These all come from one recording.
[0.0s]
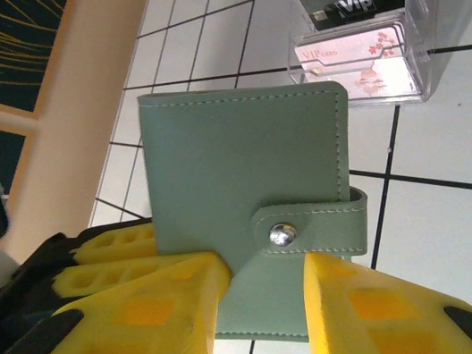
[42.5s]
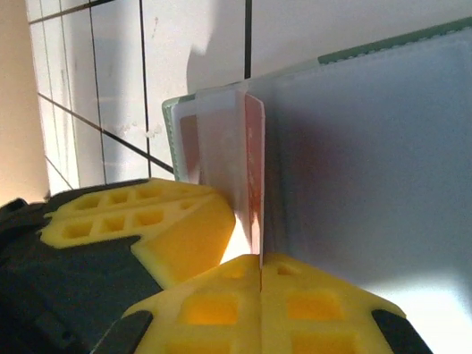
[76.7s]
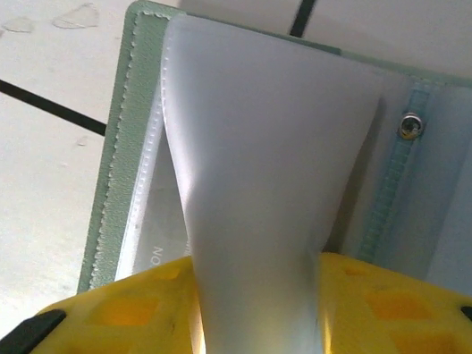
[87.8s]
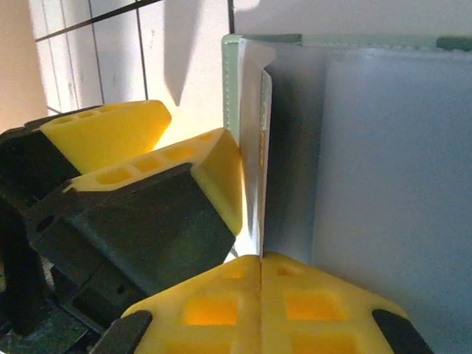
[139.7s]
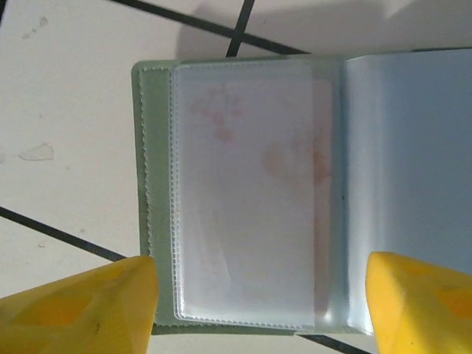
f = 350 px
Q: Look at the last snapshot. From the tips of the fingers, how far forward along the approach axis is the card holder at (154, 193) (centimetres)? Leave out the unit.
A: 4.2
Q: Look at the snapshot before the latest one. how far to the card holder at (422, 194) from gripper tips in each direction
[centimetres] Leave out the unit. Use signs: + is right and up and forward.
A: [4.0, 2.2, 0.5]
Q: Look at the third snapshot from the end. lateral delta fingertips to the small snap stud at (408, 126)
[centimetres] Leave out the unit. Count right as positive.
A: 3.8
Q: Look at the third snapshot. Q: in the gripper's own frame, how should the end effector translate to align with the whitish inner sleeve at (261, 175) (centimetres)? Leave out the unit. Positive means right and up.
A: [0.0, 2.6]
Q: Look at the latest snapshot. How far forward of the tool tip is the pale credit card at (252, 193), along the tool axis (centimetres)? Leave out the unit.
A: 3.8
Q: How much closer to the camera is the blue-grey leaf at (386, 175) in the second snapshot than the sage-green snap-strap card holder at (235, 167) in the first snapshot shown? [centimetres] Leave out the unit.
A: 3.3
